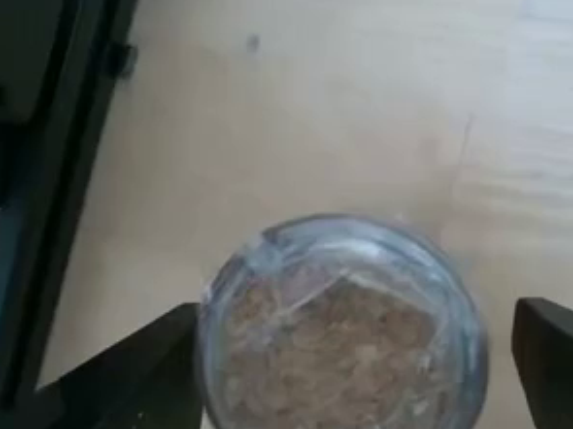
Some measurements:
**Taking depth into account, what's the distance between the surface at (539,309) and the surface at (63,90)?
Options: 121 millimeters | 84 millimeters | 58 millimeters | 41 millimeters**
84 millimeters

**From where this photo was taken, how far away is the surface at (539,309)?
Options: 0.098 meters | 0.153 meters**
0.098 meters

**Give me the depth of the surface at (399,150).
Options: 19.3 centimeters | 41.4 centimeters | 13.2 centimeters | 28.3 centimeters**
13.2 centimeters

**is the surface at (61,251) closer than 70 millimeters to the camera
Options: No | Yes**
No

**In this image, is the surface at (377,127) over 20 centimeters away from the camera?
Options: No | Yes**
No

